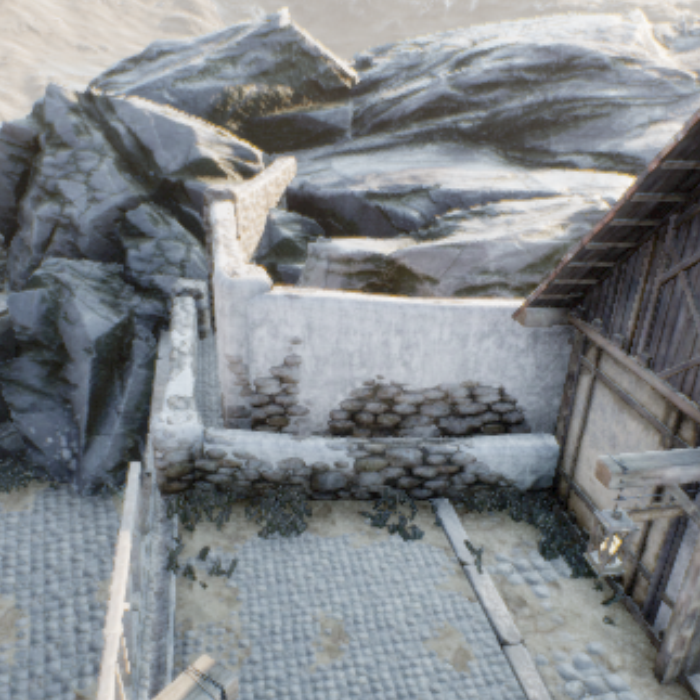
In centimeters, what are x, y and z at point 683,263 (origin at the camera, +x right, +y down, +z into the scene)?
(333, -84, 692)

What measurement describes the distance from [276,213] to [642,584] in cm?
1334

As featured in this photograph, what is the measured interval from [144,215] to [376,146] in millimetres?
7931

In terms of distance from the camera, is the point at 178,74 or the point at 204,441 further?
the point at 178,74

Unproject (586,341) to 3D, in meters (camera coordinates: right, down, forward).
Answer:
(3.21, -0.09, 9.34)

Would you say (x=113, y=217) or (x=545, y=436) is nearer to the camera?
(x=545, y=436)

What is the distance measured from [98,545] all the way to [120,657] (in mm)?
8046

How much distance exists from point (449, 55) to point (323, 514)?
1959 centimetres

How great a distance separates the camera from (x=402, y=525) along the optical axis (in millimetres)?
9501

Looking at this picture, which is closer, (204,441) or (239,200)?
(204,441)

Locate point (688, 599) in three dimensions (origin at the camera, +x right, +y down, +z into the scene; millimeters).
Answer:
(3496, 2578, 6841)

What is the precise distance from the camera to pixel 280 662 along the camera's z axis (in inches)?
296

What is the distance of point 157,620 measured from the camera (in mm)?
8001

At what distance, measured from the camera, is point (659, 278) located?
24.0 ft

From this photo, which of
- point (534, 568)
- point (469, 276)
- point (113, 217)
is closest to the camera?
point (534, 568)

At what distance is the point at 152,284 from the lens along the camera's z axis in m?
16.5

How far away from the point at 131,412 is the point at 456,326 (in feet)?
30.0

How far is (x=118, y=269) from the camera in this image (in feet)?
55.6

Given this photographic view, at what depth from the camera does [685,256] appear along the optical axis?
6942mm

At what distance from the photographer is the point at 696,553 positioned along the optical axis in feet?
22.0

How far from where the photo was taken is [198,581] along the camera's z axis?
28.4ft

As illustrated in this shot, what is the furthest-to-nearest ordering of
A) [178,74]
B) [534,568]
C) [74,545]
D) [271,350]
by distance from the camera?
[178,74]
[74,545]
[271,350]
[534,568]

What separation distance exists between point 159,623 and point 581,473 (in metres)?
5.91
